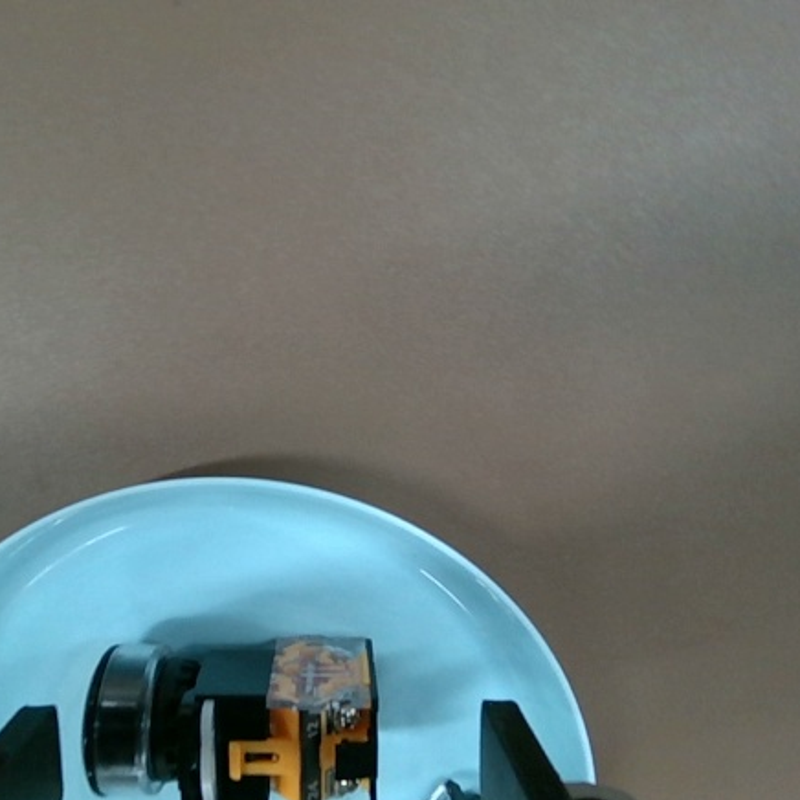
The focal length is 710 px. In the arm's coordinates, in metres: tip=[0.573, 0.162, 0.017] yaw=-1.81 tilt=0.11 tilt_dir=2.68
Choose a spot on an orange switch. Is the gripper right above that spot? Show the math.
Orange switch: pixel (250, 729)
Spot straight below the gripper: (274, 717)
Error right in the image ≈ -0.005 m
Error up in the image ≈ 0.000 m
Image right, in the arm's axes = (cos(yaw), sin(yaw)) = (cos(-1.81), sin(-1.81)) = (-0.237, -0.972)
Image up, in the arm's axes = (-sin(yaw), cos(yaw)) = (0.972, -0.237)
Move = error right × image right + error up × image up = -0.005 × (-0.237, -0.972) + 0.000 × (0.972, -0.237) = (0.001, 0.005) m
Goal = tip + move = (0.573, 0.162) + (0.001, 0.005) = (0.574, 0.167) m
Distance to move = √(0.001² + 0.005²) = 0.005 m
Lined up (within 0.02 m)? 0.005 < 0.02, so yes
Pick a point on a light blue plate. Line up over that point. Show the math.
Light blue plate: pixel (4, 608)
Spot straight below the gripper: (274, 717)
Error right in the image ≈ -0.074 m
Error up in the image ≈ 0.016 m
Image right, in the arm's axes = (cos(yaw), sin(yaw)) = (cos(-1.81), sin(-1.81)) = (-0.237, -0.972)
Image up, in the arm's axes = (-sin(yaw), cos(yaw)) = (0.972, -0.237)
Move = error right × image right + error up × image up = -0.074 × (-0.237, -0.972) + 0.016 × (0.972, -0.237) = (0.033, 0.068) m
Goal = tip + move = (0.573, 0.162) + (0.033, 0.068) = (0.606, 0.230) m
Distance to move = √(0.033² + 0.068²) = 0.076 m
Lined up already (within 0.02 m)? 0.076 ≥ 0.02, so no
